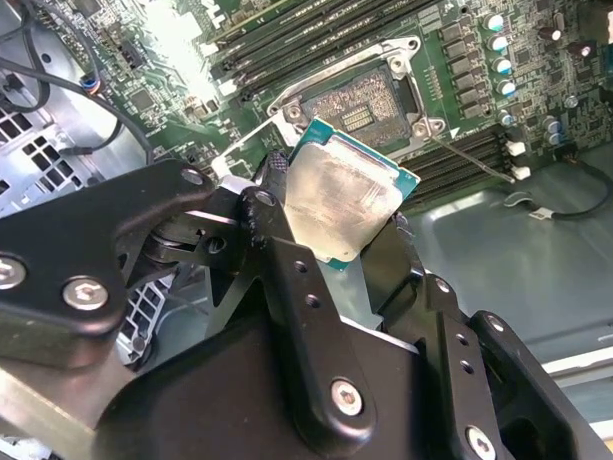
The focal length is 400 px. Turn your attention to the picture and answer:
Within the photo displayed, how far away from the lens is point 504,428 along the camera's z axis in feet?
0.307

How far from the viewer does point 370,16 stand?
225 millimetres

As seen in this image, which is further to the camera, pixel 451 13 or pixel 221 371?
pixel 451 13

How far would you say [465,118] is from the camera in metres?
0.257

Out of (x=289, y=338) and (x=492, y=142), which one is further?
(x=492, y=142)

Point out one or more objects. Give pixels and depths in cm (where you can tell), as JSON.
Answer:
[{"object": "thin wire lever", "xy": [480, 164]}, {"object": "cpu", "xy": [340, 194], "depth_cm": 14.2}]

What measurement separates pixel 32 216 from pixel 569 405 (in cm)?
11.8

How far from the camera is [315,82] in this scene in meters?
0.246

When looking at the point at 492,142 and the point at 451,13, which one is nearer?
the point at 451,13

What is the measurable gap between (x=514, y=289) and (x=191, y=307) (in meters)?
0.255

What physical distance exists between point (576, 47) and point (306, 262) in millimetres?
238

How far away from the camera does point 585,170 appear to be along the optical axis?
0.251m

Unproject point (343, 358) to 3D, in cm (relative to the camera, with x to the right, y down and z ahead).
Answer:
(0.6, 2.2, 6.9)

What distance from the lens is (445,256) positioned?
0.872 ft

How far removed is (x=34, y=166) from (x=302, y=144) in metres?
0.224

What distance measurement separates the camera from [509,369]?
9.9cm

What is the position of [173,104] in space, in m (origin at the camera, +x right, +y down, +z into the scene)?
(-0.087, -0.082, 0.259)

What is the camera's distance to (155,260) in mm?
98
